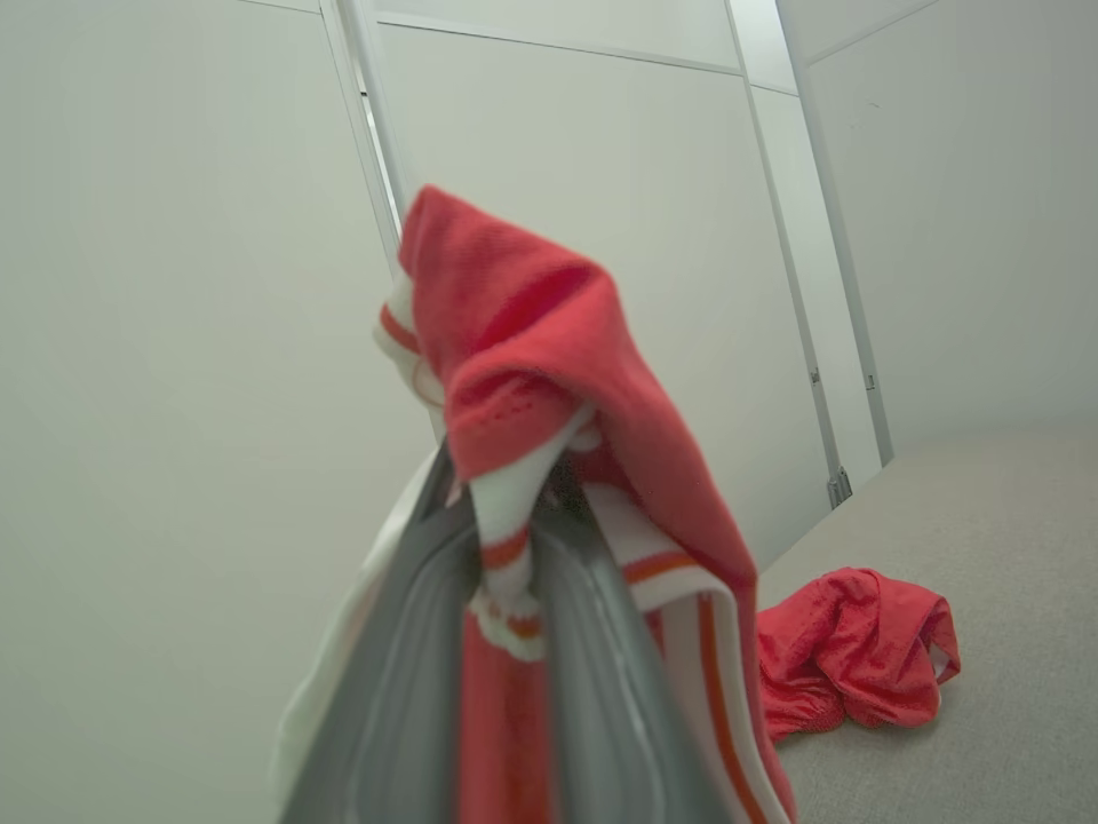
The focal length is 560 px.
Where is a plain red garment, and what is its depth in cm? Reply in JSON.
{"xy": [848, 654], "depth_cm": 43.6}
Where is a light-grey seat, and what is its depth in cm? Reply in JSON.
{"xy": [1065, 572], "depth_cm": 55.2}
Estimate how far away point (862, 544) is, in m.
0.76
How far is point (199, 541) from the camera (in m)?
0.58
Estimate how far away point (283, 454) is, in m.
0.64
